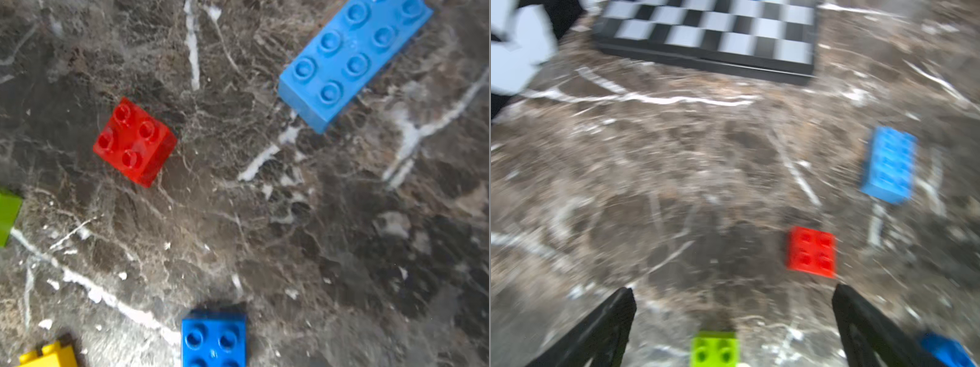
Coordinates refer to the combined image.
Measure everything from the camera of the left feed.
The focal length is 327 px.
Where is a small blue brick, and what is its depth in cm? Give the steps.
Pixel: (213, 350)
Edge pixels: (182, 355), (245, 355)
Apparent span = 245 − 182 = 63 px
Actual span ≈ 3.1 cm
Depth = focal length × actual span / apparent span = 327 × 3.1 / 63 = 16.1 cm
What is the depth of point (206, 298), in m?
0.180
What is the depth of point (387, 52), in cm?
14.8
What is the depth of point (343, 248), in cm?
16.7
